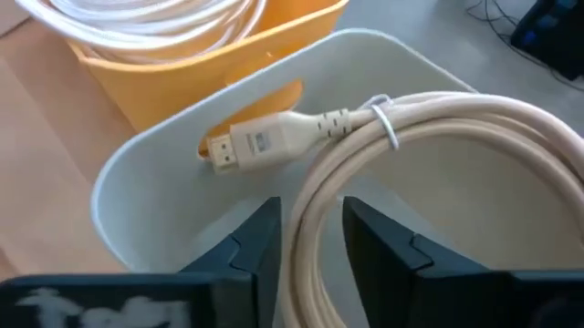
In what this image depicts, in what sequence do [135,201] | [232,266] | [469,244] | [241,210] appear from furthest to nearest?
[241,210]
[469,244]
[135,201]
[232,266]

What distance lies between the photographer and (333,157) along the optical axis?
103 millimetres

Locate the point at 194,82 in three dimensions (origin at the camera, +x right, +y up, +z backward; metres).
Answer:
(-0.041, 0.035, -0.126)

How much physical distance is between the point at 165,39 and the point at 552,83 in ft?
8.793

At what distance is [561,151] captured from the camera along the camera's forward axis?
0.316ft

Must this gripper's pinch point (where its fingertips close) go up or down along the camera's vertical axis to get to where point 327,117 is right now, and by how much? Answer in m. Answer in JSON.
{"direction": "up", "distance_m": 0.035}

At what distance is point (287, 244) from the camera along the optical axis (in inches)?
4.12

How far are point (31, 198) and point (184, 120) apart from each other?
11.8 centimetres

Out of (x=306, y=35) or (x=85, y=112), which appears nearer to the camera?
(x=306, y=35)

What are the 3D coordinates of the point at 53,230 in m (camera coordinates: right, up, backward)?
(-0.118, -0.033, -0.145)

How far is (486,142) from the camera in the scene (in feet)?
0.337

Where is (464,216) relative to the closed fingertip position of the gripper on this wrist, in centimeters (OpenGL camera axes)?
(6.7, -0.5, -2.3)

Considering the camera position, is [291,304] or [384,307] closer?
[384,307]

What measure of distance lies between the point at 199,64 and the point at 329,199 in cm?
7.2

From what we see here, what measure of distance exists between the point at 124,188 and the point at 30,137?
0.434 feet

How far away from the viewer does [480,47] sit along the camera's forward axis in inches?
83.55

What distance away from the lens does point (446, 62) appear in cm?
195.7

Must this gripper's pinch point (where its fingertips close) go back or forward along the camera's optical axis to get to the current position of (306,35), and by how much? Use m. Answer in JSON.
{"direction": "forward", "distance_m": 0.036}

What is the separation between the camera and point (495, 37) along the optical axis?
7.330ft

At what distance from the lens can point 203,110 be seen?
10.2cm

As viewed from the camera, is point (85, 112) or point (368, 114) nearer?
point (368, 114)

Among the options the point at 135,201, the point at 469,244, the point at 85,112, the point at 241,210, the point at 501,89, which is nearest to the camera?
the point at 135,201

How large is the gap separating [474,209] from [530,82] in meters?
2.475

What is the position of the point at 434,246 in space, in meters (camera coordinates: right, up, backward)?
(0.035, -0.020, -0.071)

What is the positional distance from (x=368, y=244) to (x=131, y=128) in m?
0.164

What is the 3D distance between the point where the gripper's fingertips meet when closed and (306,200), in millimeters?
10

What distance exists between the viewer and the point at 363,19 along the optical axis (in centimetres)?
210.9
